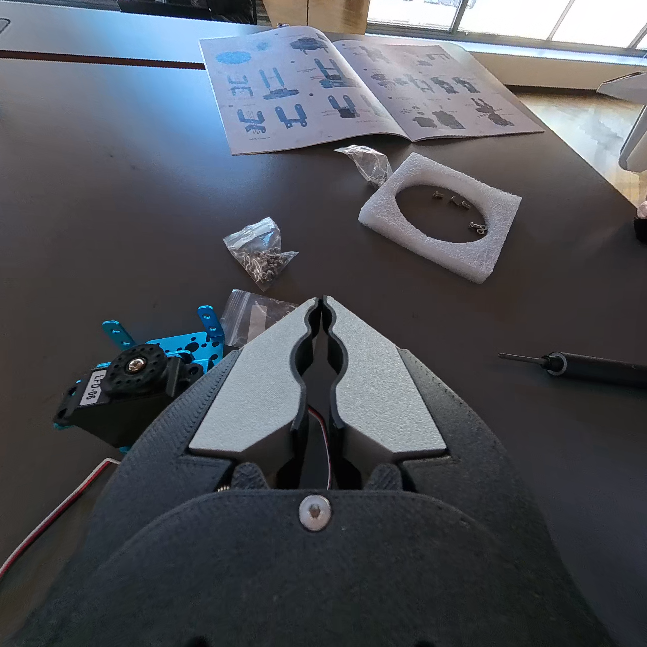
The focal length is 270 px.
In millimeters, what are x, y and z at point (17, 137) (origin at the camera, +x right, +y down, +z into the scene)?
(-275, -166, 243)

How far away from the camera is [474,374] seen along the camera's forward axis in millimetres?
180

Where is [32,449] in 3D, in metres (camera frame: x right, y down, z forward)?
(-0.143, 0.062, 0.133)

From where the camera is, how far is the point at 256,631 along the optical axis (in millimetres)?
38

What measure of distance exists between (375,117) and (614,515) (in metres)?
0.39

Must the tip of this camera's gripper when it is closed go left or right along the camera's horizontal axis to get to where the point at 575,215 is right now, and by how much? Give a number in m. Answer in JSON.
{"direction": "right", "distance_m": 0.262}

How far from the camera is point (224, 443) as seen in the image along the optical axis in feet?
0.22

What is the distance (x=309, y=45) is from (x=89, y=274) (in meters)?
0.43

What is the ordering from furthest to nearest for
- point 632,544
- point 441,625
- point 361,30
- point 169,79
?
point 361,30 > point 169,79 > point 632,544 > point 441,625

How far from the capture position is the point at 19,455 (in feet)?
0.43

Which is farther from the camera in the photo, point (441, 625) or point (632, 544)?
point (632, 544)

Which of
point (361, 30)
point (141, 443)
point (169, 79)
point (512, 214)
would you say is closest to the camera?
point (141, 443)

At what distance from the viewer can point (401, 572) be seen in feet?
0.14

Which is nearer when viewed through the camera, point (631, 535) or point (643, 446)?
point (631, 535)

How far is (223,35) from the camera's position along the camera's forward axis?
407 millimetres

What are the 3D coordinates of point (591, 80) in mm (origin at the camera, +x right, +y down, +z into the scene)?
(3202, -2909, 3243)

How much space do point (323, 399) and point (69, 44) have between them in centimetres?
53.6

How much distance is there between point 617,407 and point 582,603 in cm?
20.5

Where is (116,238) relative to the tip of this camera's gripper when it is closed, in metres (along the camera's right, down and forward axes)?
(-0.153, -0.049, 0.049)

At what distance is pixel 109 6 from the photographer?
2192 millimetres

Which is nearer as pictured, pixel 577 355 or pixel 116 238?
pixel 577 355

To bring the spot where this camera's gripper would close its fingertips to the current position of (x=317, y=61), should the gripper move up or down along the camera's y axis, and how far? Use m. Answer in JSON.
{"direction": "up", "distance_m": 0.337}

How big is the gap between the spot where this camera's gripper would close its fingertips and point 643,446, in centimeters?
21.9

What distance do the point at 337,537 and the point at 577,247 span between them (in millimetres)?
333

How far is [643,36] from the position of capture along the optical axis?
3.17 meters

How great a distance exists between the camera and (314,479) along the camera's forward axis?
0.461 feet

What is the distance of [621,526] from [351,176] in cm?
31.4
